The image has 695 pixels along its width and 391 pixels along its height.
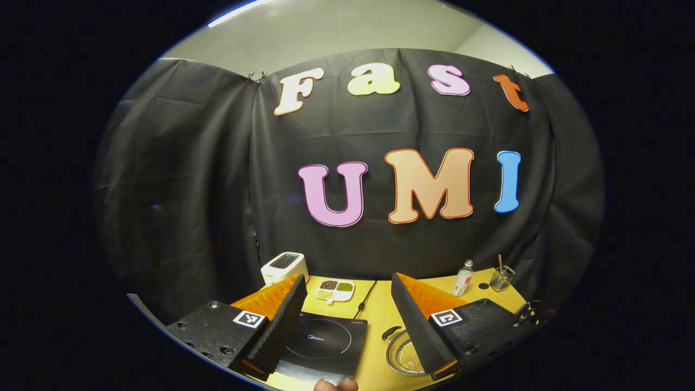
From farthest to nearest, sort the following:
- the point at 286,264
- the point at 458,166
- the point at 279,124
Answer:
the point at 279,124 → the point at 286,264 → the point at 458,166

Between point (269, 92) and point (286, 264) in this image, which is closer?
point (286, 264)

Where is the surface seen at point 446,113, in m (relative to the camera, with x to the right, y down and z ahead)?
(0.379, -0.371, 0.511)

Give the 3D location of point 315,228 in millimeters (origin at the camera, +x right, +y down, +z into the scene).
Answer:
(-136, 142, 715)

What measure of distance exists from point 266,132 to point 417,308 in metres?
0.916

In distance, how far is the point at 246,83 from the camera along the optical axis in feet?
2.208

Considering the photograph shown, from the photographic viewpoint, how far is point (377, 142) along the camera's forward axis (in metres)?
0.600

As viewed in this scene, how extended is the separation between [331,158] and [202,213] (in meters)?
0.613

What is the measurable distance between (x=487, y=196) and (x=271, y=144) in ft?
3.221

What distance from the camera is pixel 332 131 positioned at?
0.644 m

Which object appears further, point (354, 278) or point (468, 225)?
point (354, 278)

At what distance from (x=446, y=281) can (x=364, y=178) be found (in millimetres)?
631

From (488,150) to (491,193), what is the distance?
19.1 centimetres

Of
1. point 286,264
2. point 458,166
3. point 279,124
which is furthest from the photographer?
point 279,124

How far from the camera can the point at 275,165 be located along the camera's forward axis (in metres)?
0.737

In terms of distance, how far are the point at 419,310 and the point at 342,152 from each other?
0.630 metres

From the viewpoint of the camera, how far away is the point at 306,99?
26.15 inches

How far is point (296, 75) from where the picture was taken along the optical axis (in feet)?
2.231

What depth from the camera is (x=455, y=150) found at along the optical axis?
1.697 feet

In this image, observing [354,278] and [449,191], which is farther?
[354,278]

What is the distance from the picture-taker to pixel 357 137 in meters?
0.618

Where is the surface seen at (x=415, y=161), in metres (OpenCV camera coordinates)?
(0.235, -0.148, 0.563)

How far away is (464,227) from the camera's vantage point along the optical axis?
1.865 feet
